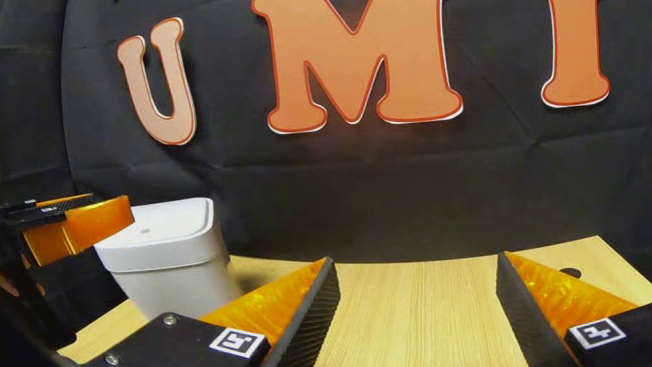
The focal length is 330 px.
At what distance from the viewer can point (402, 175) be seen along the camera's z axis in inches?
25.21

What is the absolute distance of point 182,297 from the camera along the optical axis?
500 millimetres

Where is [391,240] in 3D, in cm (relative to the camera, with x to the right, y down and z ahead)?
(14.6, 15.3, 72.8)

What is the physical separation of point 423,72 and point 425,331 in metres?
0.575

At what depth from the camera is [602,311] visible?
0.079 metres

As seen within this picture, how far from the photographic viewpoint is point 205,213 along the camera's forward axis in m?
0.569

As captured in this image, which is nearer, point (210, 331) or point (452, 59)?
point (210, 331)

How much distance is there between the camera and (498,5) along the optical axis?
439 millimetres

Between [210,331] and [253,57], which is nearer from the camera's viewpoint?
[210,331]

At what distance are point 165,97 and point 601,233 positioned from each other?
1.185 metres

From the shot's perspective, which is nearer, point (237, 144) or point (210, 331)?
point (210, 331)

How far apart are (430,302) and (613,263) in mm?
452

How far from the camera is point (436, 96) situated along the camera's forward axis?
545mm

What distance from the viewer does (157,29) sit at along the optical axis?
2.054 ft

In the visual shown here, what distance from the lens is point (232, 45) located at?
1.996 ft

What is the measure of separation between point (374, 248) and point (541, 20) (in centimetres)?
67.6

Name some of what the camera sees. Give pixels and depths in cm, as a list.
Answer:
- bin (168, 256): 45.9 cm

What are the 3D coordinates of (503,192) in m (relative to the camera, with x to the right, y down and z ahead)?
(0.370, 0.034, 0.605)
